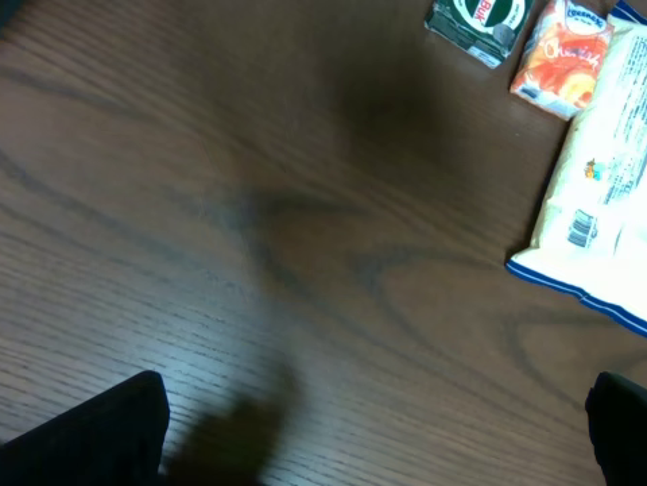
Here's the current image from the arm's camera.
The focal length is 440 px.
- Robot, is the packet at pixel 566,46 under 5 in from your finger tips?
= Nope
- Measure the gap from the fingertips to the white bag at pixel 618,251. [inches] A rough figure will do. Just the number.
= 10
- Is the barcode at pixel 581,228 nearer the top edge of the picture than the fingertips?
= Yep
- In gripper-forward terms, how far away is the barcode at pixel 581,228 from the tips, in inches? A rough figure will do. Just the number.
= 8
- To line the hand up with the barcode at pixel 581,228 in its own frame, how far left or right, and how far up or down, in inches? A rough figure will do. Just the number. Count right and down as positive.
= [6, 2]
